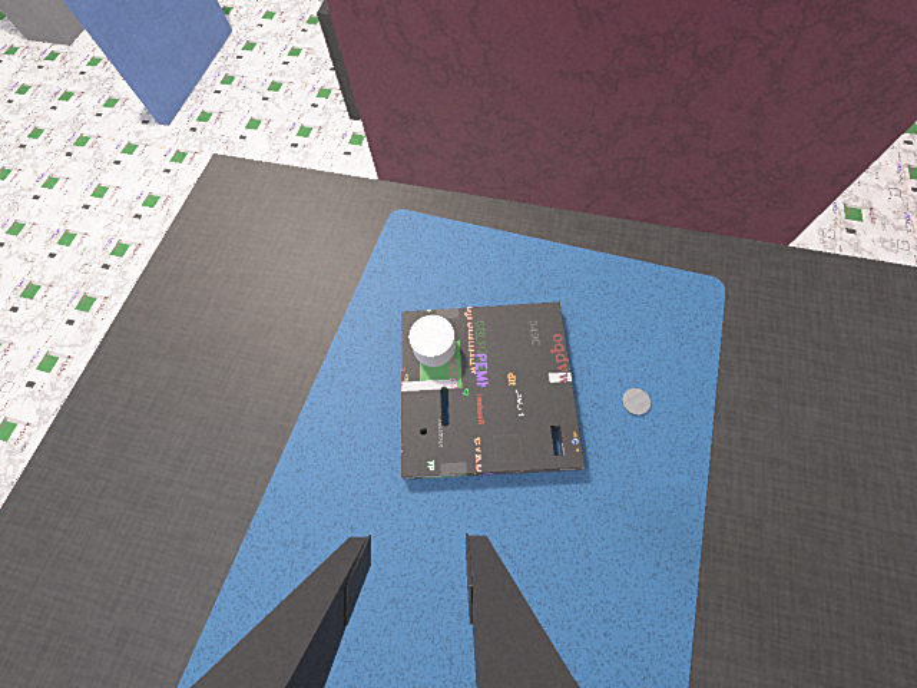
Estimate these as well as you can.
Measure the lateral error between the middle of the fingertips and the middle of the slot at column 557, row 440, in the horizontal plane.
10 cm
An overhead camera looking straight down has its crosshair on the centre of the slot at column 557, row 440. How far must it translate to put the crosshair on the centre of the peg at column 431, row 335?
11 cm
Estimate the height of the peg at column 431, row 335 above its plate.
2 cm
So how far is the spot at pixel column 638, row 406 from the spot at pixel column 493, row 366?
11 cm
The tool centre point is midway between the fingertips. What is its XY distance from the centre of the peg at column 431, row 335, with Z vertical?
14 cm
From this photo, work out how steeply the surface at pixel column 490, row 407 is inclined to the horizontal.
0 deg
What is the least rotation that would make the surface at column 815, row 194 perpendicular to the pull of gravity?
90 deg
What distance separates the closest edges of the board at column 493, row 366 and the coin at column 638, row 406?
4 cm
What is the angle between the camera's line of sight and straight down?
24 deg
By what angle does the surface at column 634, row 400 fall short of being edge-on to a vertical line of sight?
90 deg
